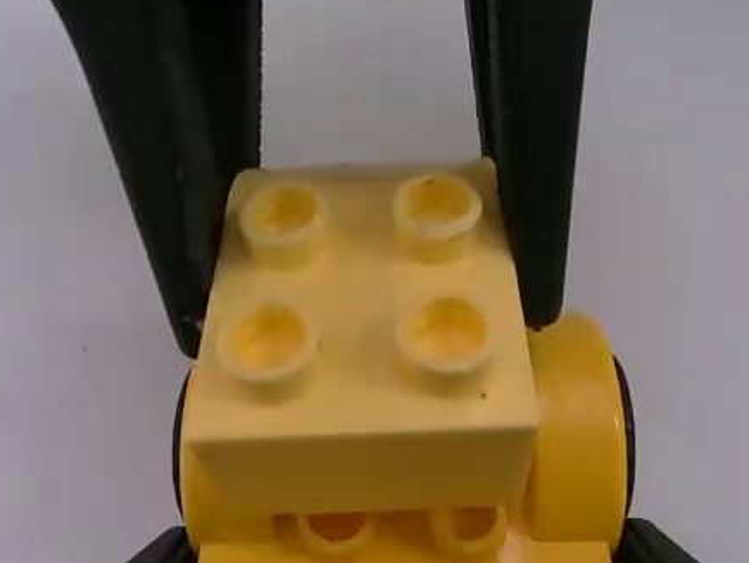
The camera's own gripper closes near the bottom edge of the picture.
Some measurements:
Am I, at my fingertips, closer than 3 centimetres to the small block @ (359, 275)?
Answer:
nope
